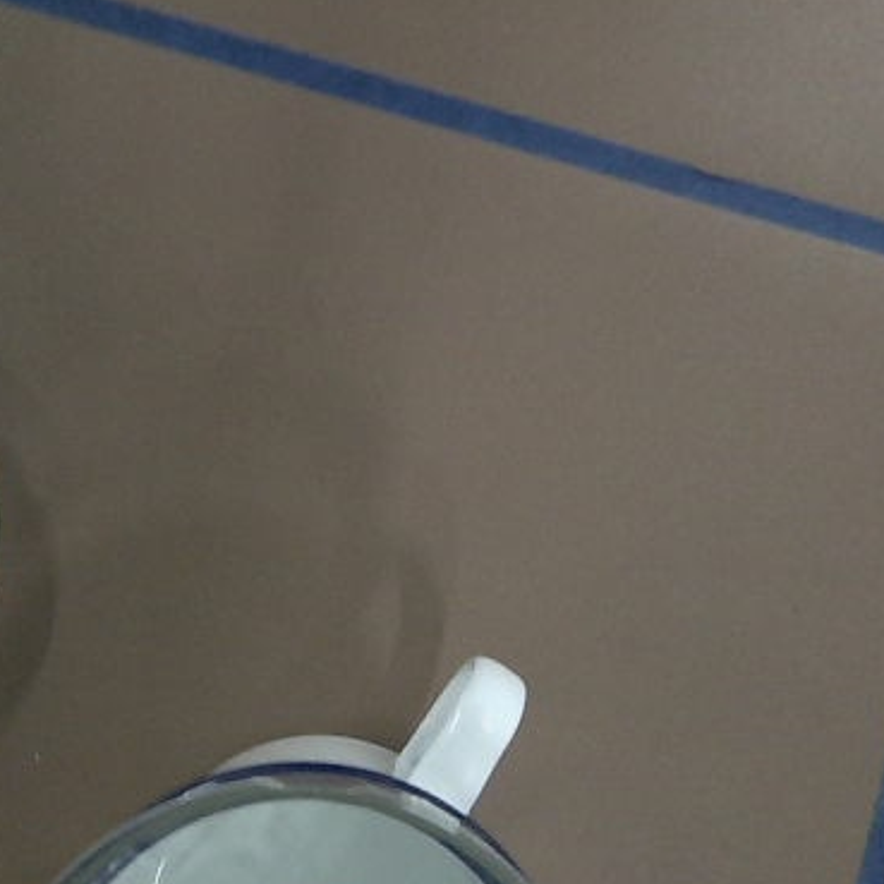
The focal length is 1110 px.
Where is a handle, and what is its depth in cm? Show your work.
Pixel: (461, 739)
Edge pixels: (429, 709), (502, 751)
Size in the image = sqrt((502 - 429)^2 + (751 - 709)^2) = 84 px
Actual size ≈ 1.9 cm
Distance from the camera = focal length * actual size / size in the image = 1110 * 1.9 / 84 = 25.1 cm
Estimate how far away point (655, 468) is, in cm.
32.2
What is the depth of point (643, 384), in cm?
32.3
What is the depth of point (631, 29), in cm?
32.9
